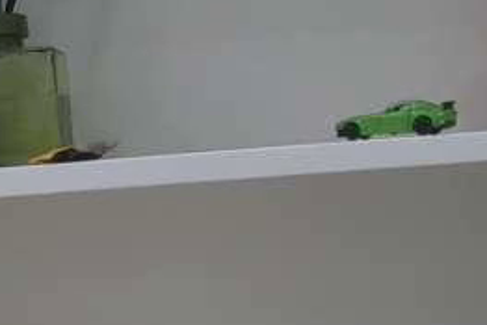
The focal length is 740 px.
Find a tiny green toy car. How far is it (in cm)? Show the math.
Position in the image: (398, 121)
Edges: (337, 124), (455, 115)
Size in pixels = sqrt((455 - 337)^2 + (124 - 115)^2) = 118 px
True size ≈ 8.0 cm
Depth = focal length * true size / size in pixels = 740 * 8.0 / 118 = 50.2 cm
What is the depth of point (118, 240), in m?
0.704
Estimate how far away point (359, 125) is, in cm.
51.1
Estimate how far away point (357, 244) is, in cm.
69.9
